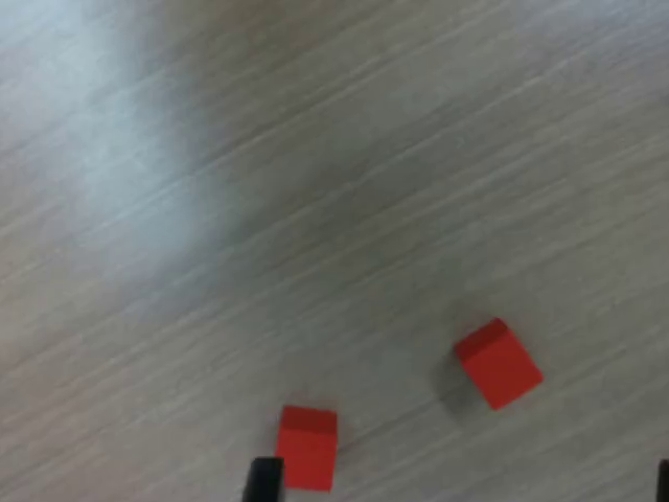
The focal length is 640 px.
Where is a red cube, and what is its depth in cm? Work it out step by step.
Position in the image: (496, 360)
Edges: (476, 331), (520, 397)
Size in pixels = sqrt((520 - 476)**2 + (397 - 331)**2) = 79 px
Physical size ~ 3.3 cm
Distance = focal length * physical size / size in pixels = 640 * 3.3 / 79 = 26.7 cm
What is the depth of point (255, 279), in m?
0.288
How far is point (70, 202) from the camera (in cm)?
28.4
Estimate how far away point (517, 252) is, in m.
0.284
